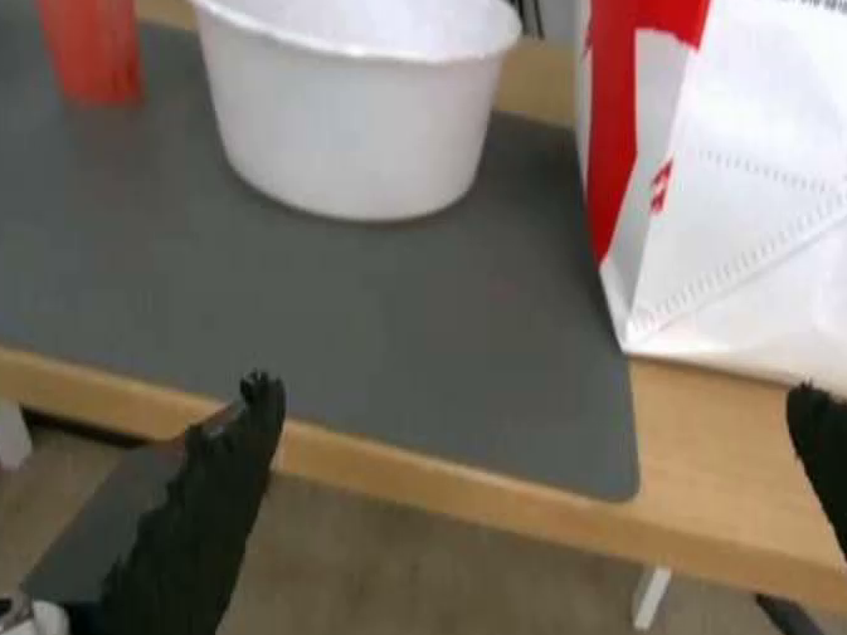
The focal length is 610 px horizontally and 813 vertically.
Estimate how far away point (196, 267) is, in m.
0.35
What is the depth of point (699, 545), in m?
0.30
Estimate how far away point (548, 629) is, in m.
1.19
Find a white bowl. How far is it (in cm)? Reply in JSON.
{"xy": [349, 101], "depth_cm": 35.7}
